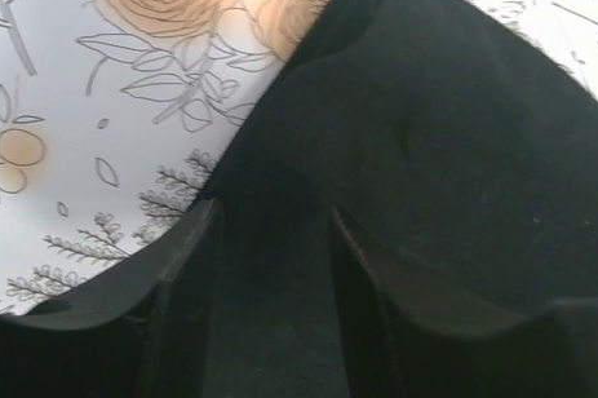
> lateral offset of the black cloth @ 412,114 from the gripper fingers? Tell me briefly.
About 1.7 in right.
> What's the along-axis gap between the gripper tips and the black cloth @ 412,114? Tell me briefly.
1.1 in or so.
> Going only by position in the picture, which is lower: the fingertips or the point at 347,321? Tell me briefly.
The point at 347,321 is lower in the picture.
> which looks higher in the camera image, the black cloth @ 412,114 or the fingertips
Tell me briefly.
In the camera image, the black cloth @ 412,114 appears higher than the fingertips.
